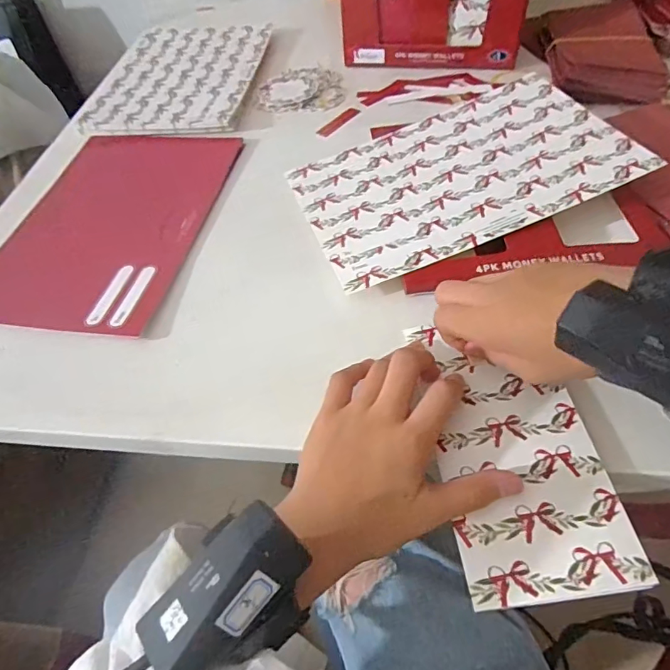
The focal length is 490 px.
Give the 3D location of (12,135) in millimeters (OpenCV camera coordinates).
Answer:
(-461, -285, 698)

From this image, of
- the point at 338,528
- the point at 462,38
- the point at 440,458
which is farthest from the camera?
the point at 462,38

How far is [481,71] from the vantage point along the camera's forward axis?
55.9cm

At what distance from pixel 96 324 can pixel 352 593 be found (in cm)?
26.7

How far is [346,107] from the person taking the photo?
53.4 cm

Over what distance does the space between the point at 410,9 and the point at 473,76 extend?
9.9 centimetres

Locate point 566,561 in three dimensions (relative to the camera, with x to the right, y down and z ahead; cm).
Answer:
(11.3, 11.1, 23.9)

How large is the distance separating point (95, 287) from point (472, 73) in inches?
18.52

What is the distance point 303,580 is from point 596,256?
0.958 ft

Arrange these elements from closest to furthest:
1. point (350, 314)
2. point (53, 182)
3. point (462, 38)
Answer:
point (350, 314) < point (53, 182) < point (462, 38)

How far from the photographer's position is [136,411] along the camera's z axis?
324 mm

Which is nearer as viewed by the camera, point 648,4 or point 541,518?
point 541,518

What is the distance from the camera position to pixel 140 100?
55.5 centimetres

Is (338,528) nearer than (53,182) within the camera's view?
Yes

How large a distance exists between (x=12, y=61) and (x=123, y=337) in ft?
2.099

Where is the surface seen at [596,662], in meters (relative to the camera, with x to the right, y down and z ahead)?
(0.352, 0.441, 0.657)

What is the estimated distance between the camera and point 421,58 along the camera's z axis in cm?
56.9

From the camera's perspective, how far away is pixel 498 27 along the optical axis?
1.720 feet

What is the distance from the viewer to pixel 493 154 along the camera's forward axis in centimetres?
41.7

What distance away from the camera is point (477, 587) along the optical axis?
0.789 ft

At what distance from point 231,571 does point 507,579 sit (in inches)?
5.41

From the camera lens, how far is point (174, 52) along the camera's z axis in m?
0.632

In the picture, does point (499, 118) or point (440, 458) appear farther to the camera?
point (499, 118)
